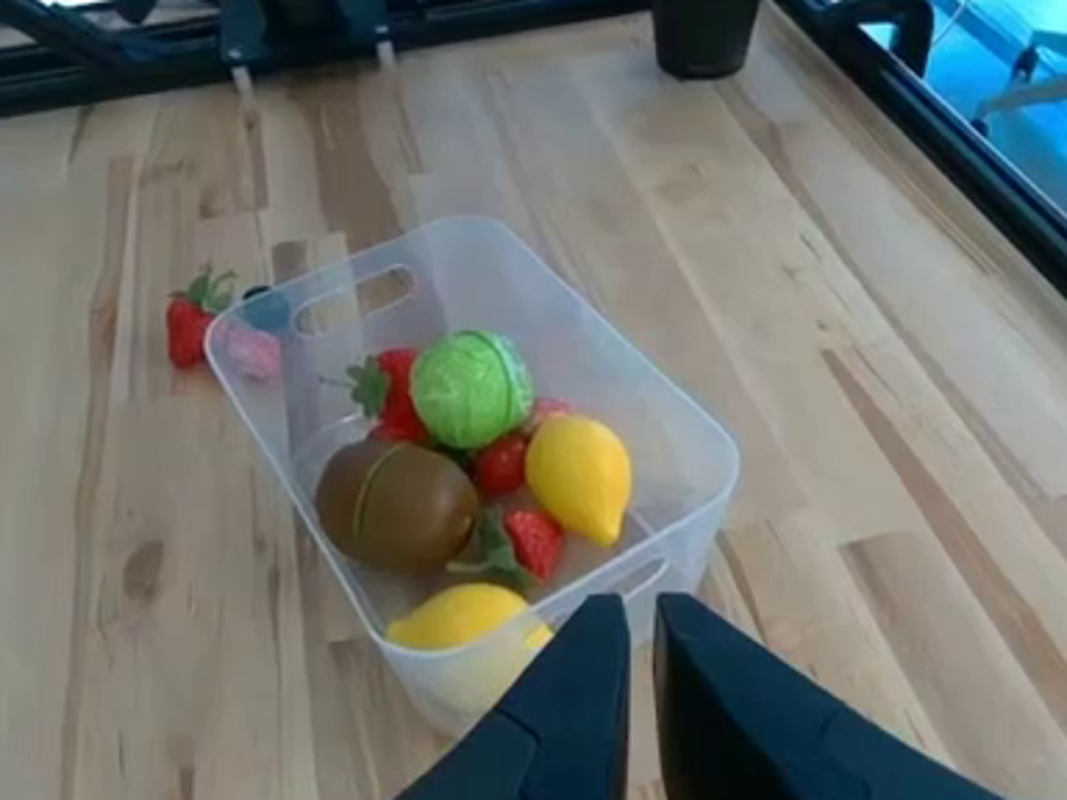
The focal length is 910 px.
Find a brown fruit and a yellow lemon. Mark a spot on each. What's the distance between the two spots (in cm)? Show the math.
Brown fruit: pixel (393, 493), depth ≈ 35.3 cm
Yellow lemon: pixel (579, 459), depth ≈ 32.9 cm
Offset across the image ≈ 7.3 cm
Depth offset = 35.3 - 32.9 = 2.4 cm
Straight-line distance = √(offset across the image² + depth offset²) = √(7.3² + 2.4²) = 7.7 cm
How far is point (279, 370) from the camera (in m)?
0.406
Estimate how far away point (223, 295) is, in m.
0.507
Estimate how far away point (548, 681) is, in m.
0.080
